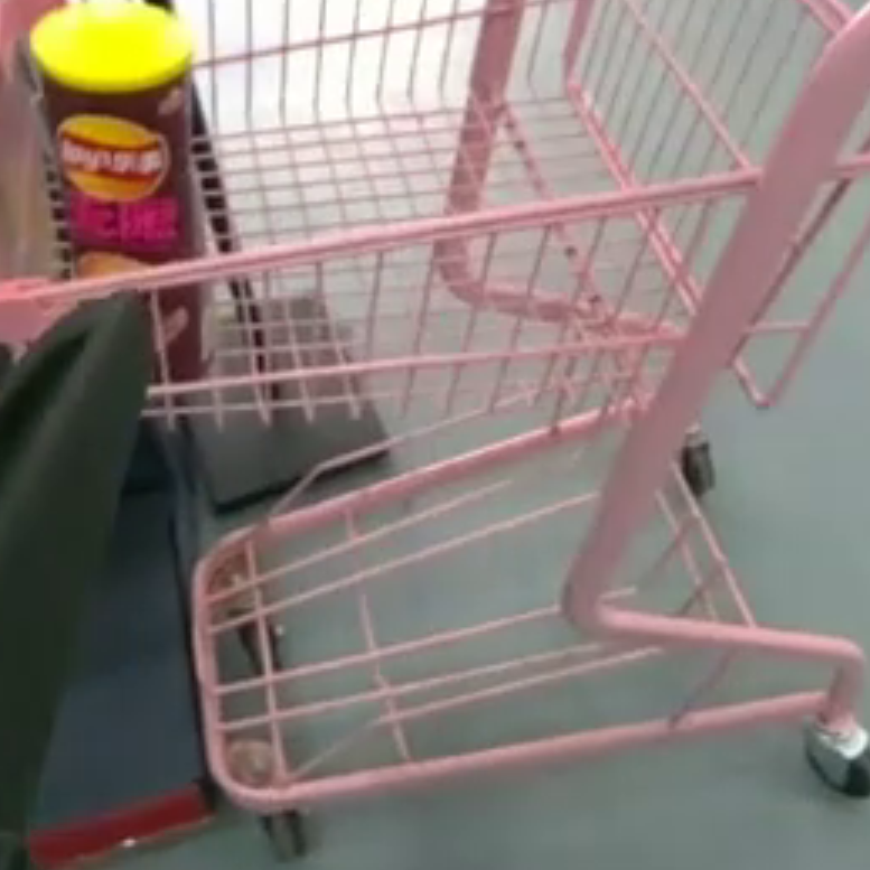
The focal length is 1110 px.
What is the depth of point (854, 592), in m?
1.199
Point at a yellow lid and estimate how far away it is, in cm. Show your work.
Location: (109, 45)
Edges: (31, 47), (189, 47)
Size in pixels = 189 - 31 = 158 px
Real size ≈ 6.8 cm
Distance = focal length * real size / size in pixels = 1110 * 6.8 / 158 = 47.8 cm
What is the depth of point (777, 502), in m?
1.275
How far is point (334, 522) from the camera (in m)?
1.225
